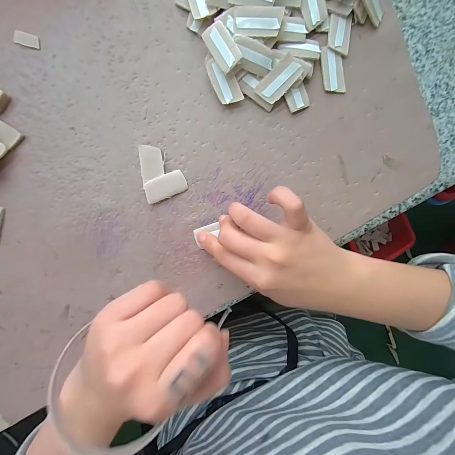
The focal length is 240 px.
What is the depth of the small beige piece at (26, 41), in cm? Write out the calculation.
Edges: (13, 36), (40, 44)
Actual size ≈ 2.6 cm
Size in the image = sqrt((40 - 13)^2 + (44 - 36)^2) = 28 px
Distance from the camera = focal length * actual size / size in the image = 240 * 2.6 / 28 = 22.3 cm
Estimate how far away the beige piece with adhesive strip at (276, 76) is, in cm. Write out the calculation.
Edges: (296, 61), (262, 98)
Actual size ≈ 4.9 cm
Size in the image = sqrt((296 - 262)^2 + (98 - 61)^2) = 50 px
Distance from the camera = focal length * actual size / size in the image = 240 * 4.9 / 50 = 23.5 cm
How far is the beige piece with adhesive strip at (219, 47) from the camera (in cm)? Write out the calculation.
Edges: (209, 26), (234, 66)
Actual size ≈ 4.3 cm
Size in the image = sqrt((234 - 209)^2 + (66 - 26)^2) = 47 px
Distance from the camera = focal length * actual size / size in the image = 240 * 4.3 / 47 = 22.0 cm
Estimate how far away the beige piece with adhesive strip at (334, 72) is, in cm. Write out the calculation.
Edges: (327, 46), (333, 92)
Actual size ≈ 4.7 cm
Size in the image = sqrt((333 - 327)^2 + (92 - 46)^2) = 46 px
Distance from the camera = focal length * actual size / size in the image = 240 * 4.7 / 46 = 24.5 cm
